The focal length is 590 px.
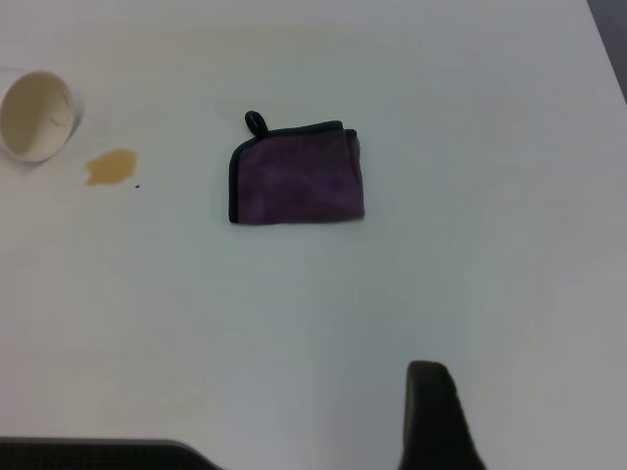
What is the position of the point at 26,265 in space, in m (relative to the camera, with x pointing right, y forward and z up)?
(-0.251, 0.536, -0.023)

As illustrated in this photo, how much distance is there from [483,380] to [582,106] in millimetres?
338

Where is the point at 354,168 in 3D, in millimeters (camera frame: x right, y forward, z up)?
(45, 581, 70)

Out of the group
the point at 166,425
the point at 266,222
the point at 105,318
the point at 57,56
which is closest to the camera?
the point at 166,425

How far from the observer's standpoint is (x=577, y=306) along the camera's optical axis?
512 mm

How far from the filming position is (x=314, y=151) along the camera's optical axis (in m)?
0.591

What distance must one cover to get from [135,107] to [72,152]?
0.083 meters

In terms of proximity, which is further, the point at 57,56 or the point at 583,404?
the point at 57,56

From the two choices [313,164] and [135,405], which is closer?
[135,405]

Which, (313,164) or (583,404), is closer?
(583,404)

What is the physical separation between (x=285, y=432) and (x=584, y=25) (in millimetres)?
585

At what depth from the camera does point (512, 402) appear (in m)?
0.468

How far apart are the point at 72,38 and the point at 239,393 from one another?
47.6 centimetres

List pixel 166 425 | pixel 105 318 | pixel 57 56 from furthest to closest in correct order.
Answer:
pixel 57 56
pixel 105 318
pixel 166 425

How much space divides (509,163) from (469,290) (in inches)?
6.14

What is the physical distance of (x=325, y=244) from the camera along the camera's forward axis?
0.547 metres

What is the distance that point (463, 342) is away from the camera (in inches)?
19.49

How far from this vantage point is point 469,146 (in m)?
0.611

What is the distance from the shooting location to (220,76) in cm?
66.6

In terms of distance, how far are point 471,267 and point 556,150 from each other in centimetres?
17.3

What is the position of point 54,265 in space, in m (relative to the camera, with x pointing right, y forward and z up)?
(-0.226, 0.536, -0.023)

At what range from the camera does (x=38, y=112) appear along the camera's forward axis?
0.609m

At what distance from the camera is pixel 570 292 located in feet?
1.705
